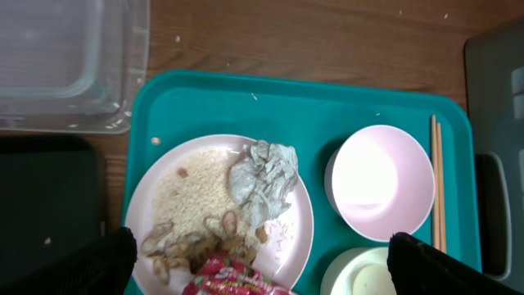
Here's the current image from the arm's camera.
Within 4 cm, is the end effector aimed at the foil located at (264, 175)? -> No
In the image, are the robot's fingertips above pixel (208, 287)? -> Yes.
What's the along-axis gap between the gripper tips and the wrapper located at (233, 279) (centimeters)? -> Looking down the gripper's axis, the fingertips are behind the wrapper located at (233, 279) by 9 cm.
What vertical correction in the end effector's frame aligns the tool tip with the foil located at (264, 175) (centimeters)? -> The up/down move of the end effector in its own frame that lines it up with the foil located at (264, 175) is 6 cm down.
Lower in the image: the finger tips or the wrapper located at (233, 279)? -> The wrapper located at (233, 279) is lower in the image.
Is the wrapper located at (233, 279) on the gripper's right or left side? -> Measured against the claw, the wrapper located at (233, 279) lies left.
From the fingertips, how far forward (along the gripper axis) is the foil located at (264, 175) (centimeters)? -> Depth-wise, along the approach, the foil located at (264, 175) lies in front of the fingers by 14 cm.
